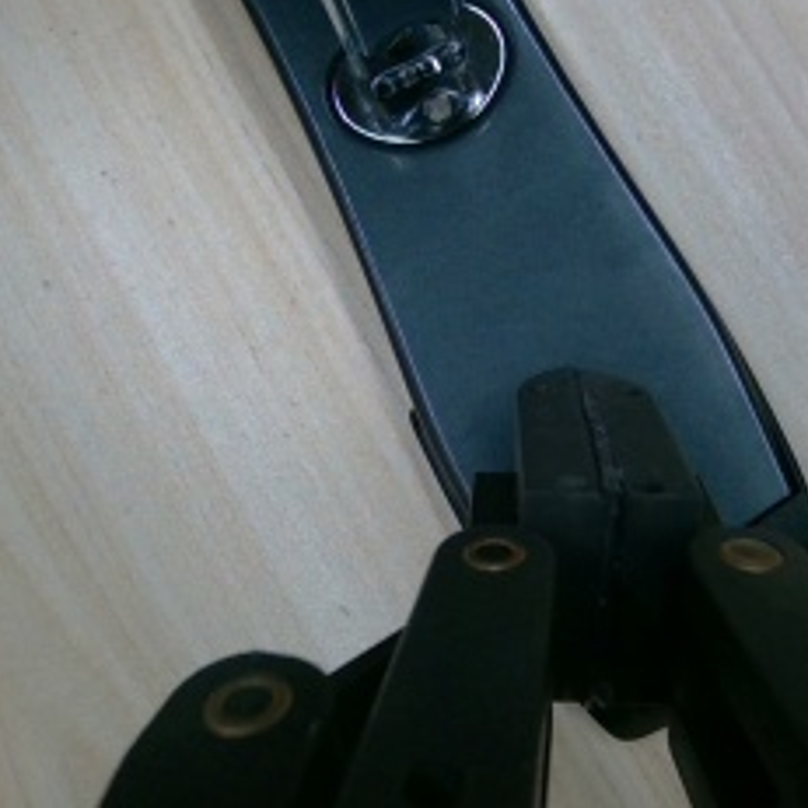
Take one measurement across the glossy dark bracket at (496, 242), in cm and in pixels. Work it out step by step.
True size ≈ 4.2 cm
Endpoints: (378, 302), (625, 178)
Apparent size = sqrt((625 - 378)^2 + (302 - 178)^2) = 276 px
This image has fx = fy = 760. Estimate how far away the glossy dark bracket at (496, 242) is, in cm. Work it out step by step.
Distance from the camera = focal length * true size / apparent size = 760 * 4.2 / 276 = 11.6 cm
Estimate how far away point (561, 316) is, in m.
0.11
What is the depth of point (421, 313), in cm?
11.5
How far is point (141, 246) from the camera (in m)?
0.13
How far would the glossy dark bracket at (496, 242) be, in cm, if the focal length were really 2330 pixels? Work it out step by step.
Distance from the camera = focal length * true size / apparent size = 2330 * 4.2 / 276 = 35.5 cm
